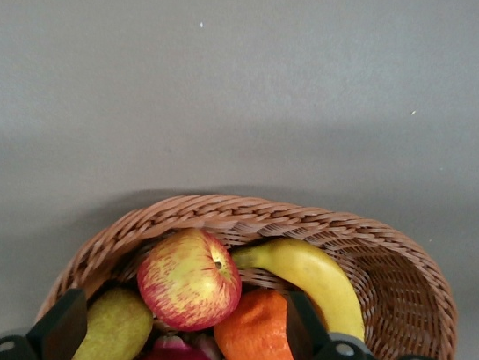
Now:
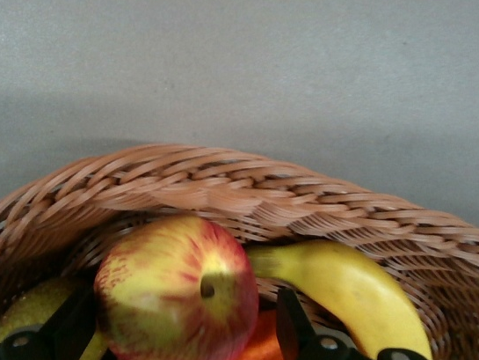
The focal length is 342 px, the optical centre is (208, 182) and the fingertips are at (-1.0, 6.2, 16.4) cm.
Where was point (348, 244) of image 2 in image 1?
[298, 238]
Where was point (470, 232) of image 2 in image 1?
[362, 221]
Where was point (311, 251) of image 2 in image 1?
[275, 246]
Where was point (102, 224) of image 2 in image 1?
[134, 250]
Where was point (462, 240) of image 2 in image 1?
[358, 227]
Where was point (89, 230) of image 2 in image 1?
[126, 255]
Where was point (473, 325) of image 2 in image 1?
[385, 278]
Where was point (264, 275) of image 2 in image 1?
[247, 266]
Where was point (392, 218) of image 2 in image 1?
[316, 220]
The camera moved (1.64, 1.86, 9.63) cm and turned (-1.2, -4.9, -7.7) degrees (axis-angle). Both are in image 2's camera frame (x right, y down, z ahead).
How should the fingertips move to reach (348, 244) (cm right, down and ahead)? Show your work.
Match in image 1: (298, 238)
Lens distortion: small
With the camera's turn undone = (298, 238) rotated by (1.2, 4.9, 7.7) degrees = (321, 246)
Parallax in x = 321 - 348 = -27 px
Pixels from centre = 321 - 208 = 113 px
Depth = (focal length * move right - pixels from centre * move ahead) / parallax = (342 * 1.64 - 113 * 9.63) / (-27) = (560.88 - 1088.19) / (-27) = -527.31 / (-27) = 19.5 cm
Right of the camera = (x - centre x) * depth / focal length = (348 - 208) * 19.5 / 342 = 8.0 cm
Down from the camera = (y - centre y) * depth / focal length = (244 - 182) * 19.5 / 342 = 3.5 cm
From the fingertips = (right, down, depth) - fingertips = (8.0, 3.5, 19.5) - (-1.0, 6.2, 16.4) = (9.0, -2.7, 3.1) cm
Would closing now pinch that exact spot? no
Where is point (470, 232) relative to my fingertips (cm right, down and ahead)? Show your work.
Match in image 1: (362, 221)
Lens distortion: small
With the camera's turn undone = (362, 221) rotated by (1.2, 4.9, 7.7) degrees = (392, 238)
Parallax in x = 392 - 470 = -78 px
Pixels from centre = 392 - 208 = 184 px
Depth = (focal length * move right - pixels from centre * move ahead) / parallax = (342 * 1.64 - 184 * 9.63) / (-78) = (560.88 - 1771.92) / (-78) = -1211.04 / (-78) = 15.5 cm
Right of the camera = (x - centre x) * depth / focal length = (470 - 208) * 15.5 / 342 = 11.9 cm
Down from the camera = (y - centre y) * depth / focal length = (232 - 182) * 15.5 / 342 = 2.3 cm
From the fingertips = (right, down, depth) - fingertips = (11.9, 2.3, 15.5) - (-1.0, 6.2, 16.4) = (12.9, -3.9, -0.9) cm
Would closing now pinch that exact spot? no
